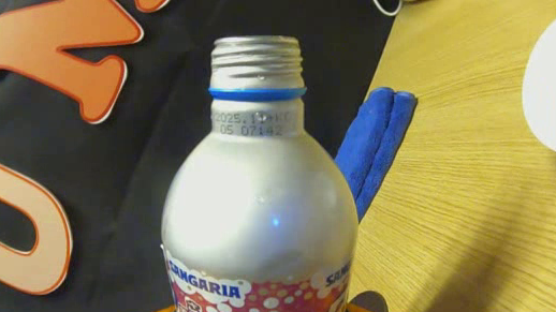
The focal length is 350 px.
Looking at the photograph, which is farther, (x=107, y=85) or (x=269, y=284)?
(x=107, y=85)

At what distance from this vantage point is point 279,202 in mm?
86

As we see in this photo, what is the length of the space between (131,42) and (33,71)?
0.176m

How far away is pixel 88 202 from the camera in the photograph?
484 mm

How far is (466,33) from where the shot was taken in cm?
32.8

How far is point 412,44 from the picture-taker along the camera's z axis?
47.8cm

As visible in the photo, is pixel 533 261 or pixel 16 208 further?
pixel 16 208

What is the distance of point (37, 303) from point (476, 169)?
28.02 inches

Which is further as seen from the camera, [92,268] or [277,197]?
[92,268]

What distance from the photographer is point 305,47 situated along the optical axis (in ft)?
1.786

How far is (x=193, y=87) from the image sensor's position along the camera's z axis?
50.9 centimetres

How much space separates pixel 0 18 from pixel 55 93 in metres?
0.219

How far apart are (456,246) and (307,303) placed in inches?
7.15

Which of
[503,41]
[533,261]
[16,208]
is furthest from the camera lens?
[16,208]

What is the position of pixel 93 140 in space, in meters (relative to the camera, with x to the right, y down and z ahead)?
(-0.285, -0.029, 0.479)

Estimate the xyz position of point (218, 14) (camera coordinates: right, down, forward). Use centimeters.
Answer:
(-9.3, -26.2, 50.7)

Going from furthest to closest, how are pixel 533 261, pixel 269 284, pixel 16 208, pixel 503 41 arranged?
pixel 16 208
pixel 503 41
pixel 533 261
pixel 269 284

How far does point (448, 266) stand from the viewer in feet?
0.711

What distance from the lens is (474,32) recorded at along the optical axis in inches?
12.24

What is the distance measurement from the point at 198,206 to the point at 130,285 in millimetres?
534

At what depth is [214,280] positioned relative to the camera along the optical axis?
85mm

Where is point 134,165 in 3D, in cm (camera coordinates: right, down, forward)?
(-22.1, 1.6, 49.8)

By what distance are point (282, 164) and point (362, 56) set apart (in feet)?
1.777
